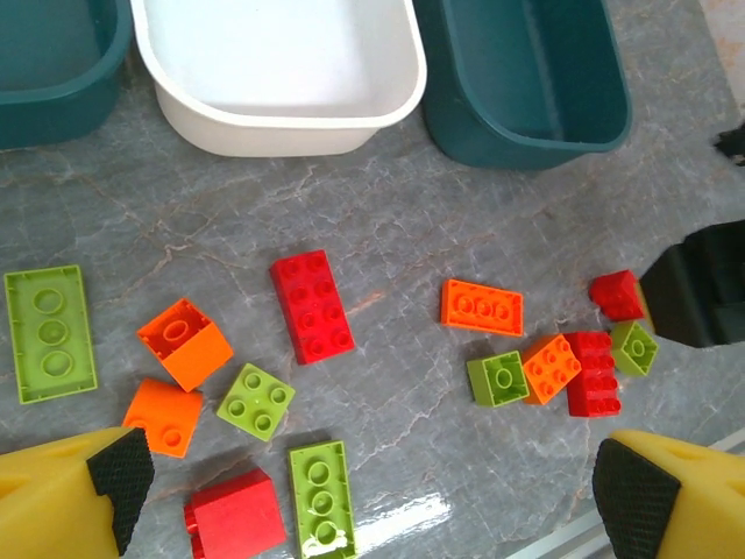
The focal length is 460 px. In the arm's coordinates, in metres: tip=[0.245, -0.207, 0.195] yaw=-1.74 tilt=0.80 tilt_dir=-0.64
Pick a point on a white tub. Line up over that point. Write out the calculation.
White tub: at (262, 78)
Where the gripper would land: (241, 417)
Offset right in the picture ~ 0.003 m
Offset up in the picture ~ 0.218 m
Picture right, in the arm's axes = (cos(yaw), sin(yaw)) = (cos(-1.74), sin(-1.74)) = (-0.168, -0.986)
Picture up, in the arm's axes = (-sin(yaw), cos(yaw)) = (0.986, -0.168)
Move = offset right * picture right + offset up * picture up = 0.003 * (-0.168, -0.986) + 0.218 * (0.986, -0.168) = (0.214, -0.040) m
Goal = tip + move = (0.245, -0.207) + (0.214, -0.040) = (0.459, -0.247) m
Length of the move = sqrt(0.214**2 + (-0.040)**2) = 0.218 m
Lined up already (within 0.02 m)? 0.218 >= 0.02, so no
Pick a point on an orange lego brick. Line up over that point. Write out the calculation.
Orange lego brick: at (472, 308)
Where the gripper would land: (241, 417)
Offset right in the picture ~ 0.154 m
Offset up in the picture ~ 0.070 m
Picture right, in the arm's axes = (cos(yaw), sin(yaw)) = (cos(-1.74), sin(-1.74)) = (-0.168, -0.986)
Picture up, in the arm's axes = (-sin(yaw), cos(yaw)) = (0.986, -0.168)
Move = offset right * picture right + offset up * picture up = 0.154 * (-0.168, -0.986) + 0.070 * (0.986, -0.168) = (0.043, -0.164) m
Goal = tip + move = (0.245, -0.207) + (0.043, -0.164) = (0.288, -0.371) m
Length of the move = sqrt(0.043**2 + (-0.164)**2) = 0.170 m
Lined up already (within 0.02 m)? 0.170 >= 0.02, so no
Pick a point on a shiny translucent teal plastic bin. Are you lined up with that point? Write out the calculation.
Shiny translucent teal plastic bin: at (526, 93)
Where the gripper would land: (241, 417)
Offset right in the picture ~ 0.233 m
Offset up in the picture ~ 0.269 m
Picture right, in the arm's axes = (cos(yaw), sin(yaw)) = (cos(-1.74), sin(-1.74)) = (-0.168, -0.986)
Picture up, in the arm's axes = (-sin(yaw), cos(yaw)) = (0.986, -0.168)
Move = offset right * picture right + offset up * picture up = 0.233 * (-0.168, -0.986) + 0.269 * (0.986, -0.168) = (0.226, -0.275) m
Goal = tip + move = (0.245, -0.207) + (0.226, -0.275) = (0.471, -0.482) m
Length of the move = sqrt(0.226**2 + (-0.275)**2) = 0.356 m
Lined up (within 0.02 m)? 0.356 >= 0.02, so no
